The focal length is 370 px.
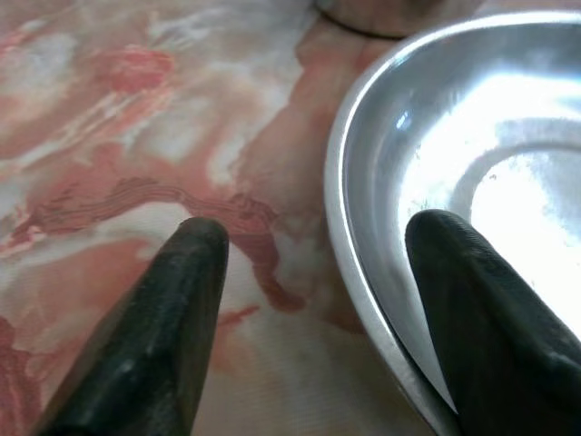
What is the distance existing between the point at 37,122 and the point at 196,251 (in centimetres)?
13.8

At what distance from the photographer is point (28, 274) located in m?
0.12

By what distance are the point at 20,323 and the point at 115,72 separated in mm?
132

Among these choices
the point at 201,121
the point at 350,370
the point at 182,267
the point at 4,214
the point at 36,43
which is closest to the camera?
the point at 182,267

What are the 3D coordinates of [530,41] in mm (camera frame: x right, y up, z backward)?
(98, 74, -153)

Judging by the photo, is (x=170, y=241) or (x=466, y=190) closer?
(x=170, y=241)

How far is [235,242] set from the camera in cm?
12.9

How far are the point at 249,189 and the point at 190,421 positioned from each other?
87 millimetres

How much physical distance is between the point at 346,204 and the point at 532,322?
2.24 inches

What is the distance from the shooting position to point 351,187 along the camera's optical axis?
4.75 inches

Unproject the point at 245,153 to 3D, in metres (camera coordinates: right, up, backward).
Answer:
(-0.021, 0.027, -0.154)

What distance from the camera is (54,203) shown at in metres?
0.14

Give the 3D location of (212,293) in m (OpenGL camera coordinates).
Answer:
(-0.020, -0.018, -0.088)

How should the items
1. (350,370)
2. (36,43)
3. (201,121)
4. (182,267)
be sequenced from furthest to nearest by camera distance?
(36,43)
(201,121)
(350,370)
(182,267)

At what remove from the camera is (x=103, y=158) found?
153 mm

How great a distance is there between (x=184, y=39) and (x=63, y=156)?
9.8 centimetres

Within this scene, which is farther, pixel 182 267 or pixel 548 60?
pixel 548 60

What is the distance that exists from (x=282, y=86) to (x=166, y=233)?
94mm

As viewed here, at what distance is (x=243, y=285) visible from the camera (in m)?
0.12

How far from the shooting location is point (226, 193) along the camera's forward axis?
0.14m

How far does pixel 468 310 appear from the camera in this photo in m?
0.07

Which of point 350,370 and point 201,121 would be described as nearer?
point 350,370

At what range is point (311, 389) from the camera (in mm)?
102
